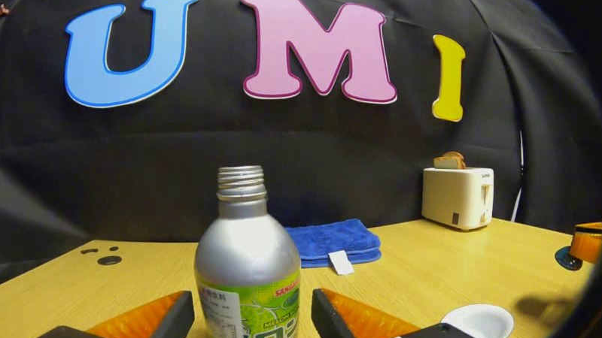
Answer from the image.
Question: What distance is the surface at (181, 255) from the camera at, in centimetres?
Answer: 40.5 centimetres

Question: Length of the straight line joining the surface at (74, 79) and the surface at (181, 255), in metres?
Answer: 0.501 metres

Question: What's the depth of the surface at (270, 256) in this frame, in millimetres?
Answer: 103 millimetres

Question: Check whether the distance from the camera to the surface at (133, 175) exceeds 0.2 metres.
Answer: Yes

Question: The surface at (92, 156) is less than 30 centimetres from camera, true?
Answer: No

